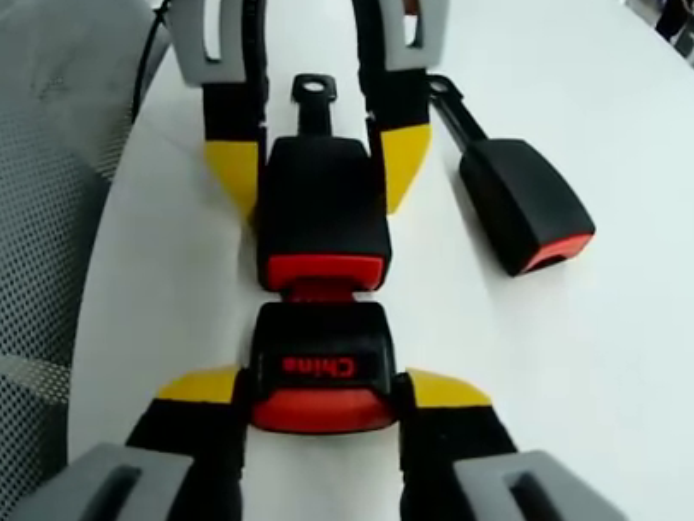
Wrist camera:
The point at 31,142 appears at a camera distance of 138 millimeters.
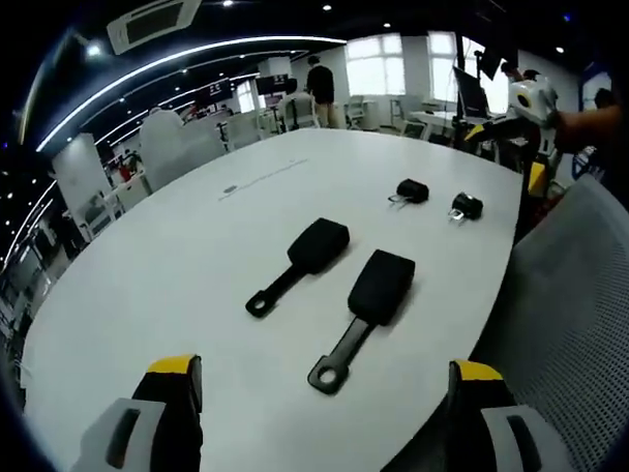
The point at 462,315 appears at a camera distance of 182 millimeters.
